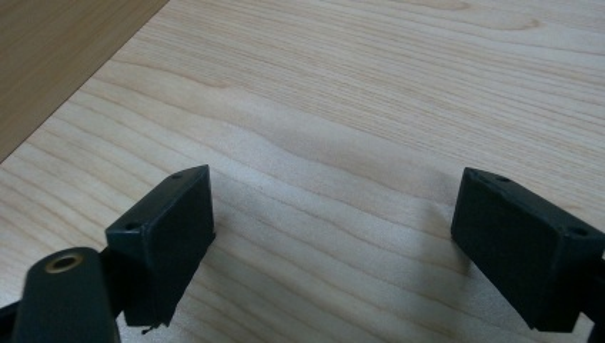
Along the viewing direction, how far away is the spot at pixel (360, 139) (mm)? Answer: 122 mm
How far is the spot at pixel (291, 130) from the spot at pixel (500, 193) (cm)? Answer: 7.6 cm
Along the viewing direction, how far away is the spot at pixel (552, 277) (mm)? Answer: 61 mm
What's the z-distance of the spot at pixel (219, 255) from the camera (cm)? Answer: 10.3 cm
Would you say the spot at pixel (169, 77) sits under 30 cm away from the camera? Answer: Yes
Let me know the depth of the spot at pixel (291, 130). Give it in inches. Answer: 4.9 in
